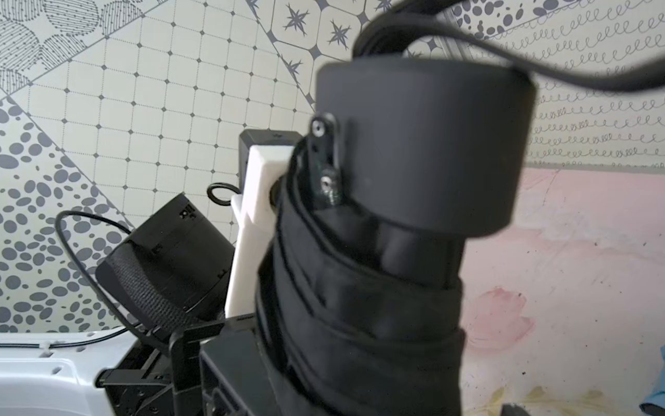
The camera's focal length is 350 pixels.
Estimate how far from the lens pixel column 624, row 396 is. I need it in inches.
About 12.1 in.

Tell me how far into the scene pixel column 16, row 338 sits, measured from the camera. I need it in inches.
About 11.1 in.

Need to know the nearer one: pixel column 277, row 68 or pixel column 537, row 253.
Pixel column 537, row 253.

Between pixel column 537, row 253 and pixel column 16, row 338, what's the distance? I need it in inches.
About 24.1 in.

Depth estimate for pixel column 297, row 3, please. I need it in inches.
About 25.3 in.

